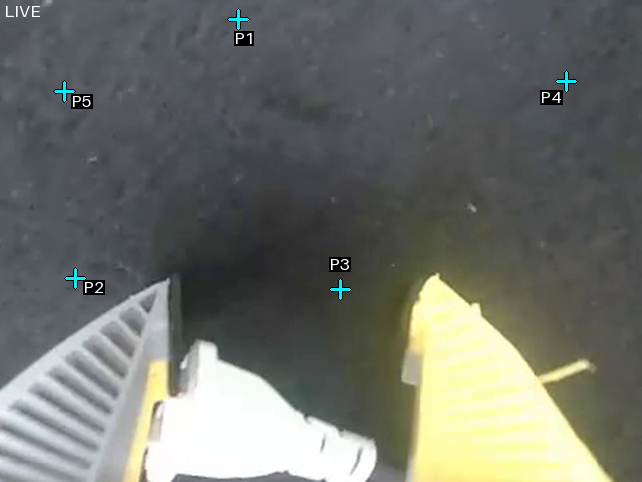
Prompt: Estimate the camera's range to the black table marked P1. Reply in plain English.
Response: Estimated at 101 millimeters.

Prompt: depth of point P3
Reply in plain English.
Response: The camera is 124 millimeters from point P3.

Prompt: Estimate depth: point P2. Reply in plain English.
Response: Roughly 117 millimeters from the viewpoint.

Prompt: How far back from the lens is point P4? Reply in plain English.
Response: Point P4 sits about 109 millimeters away.

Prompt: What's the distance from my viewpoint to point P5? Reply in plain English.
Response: Approximately 103 millimeters.

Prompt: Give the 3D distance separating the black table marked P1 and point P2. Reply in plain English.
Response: Just about 50 millimeters.

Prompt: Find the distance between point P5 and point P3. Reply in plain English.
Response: My estimate is 55 millimeters.

